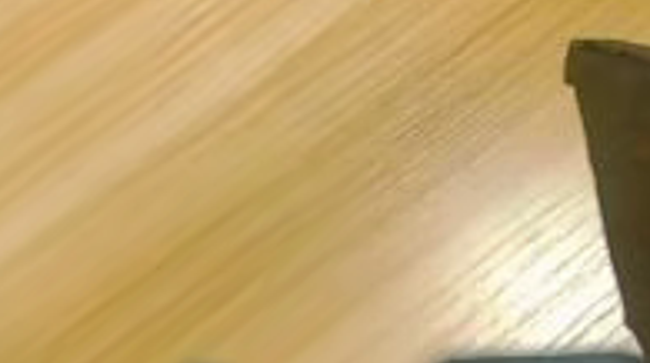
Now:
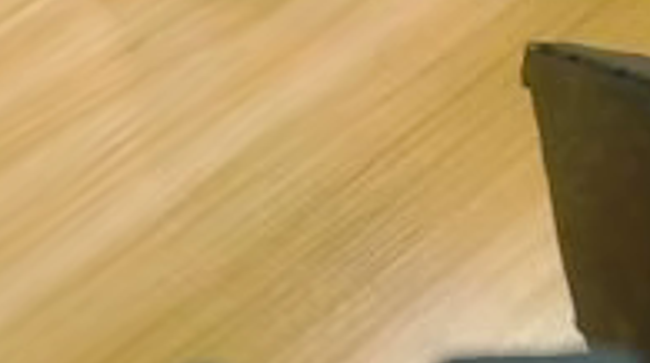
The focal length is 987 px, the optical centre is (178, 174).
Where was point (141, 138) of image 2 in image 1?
[225, 7]
